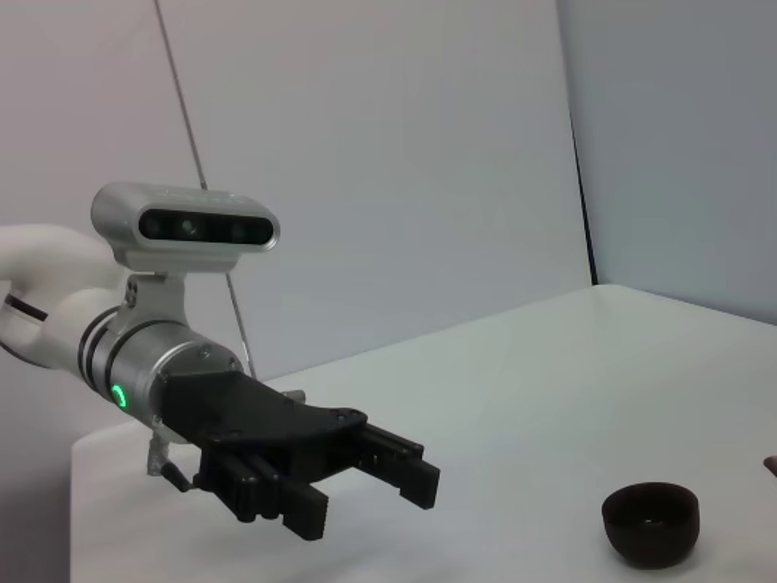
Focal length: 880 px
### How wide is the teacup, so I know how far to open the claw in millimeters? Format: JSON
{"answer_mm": 48}

